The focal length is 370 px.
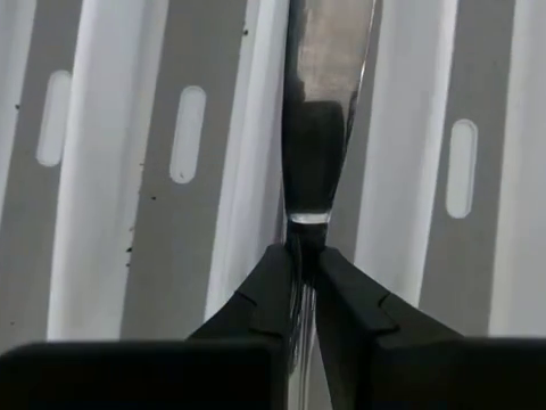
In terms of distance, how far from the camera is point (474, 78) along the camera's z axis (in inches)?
6.33

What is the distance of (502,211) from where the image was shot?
156 millimetres

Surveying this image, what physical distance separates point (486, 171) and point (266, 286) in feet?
0.415

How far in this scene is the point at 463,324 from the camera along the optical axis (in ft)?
0.507

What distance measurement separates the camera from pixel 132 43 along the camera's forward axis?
0.527 ft

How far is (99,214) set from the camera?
0.156 m

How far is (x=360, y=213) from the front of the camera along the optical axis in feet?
0.503

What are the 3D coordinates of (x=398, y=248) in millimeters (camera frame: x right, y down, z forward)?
(52, 18, 154)

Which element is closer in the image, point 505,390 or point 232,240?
point 505,390

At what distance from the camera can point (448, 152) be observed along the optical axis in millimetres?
159

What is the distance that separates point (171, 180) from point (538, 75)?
16.3cm

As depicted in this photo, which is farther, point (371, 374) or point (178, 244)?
point (178, 244)

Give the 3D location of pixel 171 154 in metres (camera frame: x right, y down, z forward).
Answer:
(-0.044, -0.022, 0.159)

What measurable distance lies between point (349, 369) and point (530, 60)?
159 mm

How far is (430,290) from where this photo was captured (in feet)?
0.510

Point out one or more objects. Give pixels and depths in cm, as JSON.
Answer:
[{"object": "table knife", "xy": [316, 103], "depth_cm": 9.6}]
